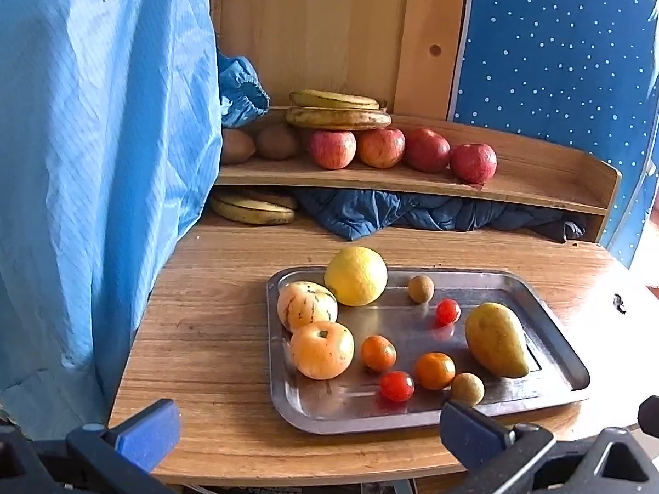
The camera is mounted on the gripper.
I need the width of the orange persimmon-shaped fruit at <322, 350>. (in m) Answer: The estimated width of the orange persimmon-shaped fruit at <322, 350> is 0.048 m.
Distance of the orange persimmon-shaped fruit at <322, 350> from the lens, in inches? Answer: The camera sees the orange persimmon-shaped fruit at <322, 350> at a depth of 11.3 in.
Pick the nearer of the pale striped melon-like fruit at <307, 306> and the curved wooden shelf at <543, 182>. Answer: Comparing the pale striped melon-like fruit at <307, 306> with the curved wooden shelf at <543, 182>, the nearer to the camera is the pale striped melon-like fruit.
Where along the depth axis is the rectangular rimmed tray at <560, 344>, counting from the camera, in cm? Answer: The rectangular rimmed tray at <560, 344> appears at a camera distance of 35.1 cm.
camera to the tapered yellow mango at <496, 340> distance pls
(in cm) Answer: In this image, the depth of the tapered yellow mango at <496, 340> is roughly 30.6 cm.
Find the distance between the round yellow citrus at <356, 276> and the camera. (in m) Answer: The range from the camera to the round yellow citrus at <356, 276> is 0.357 m.
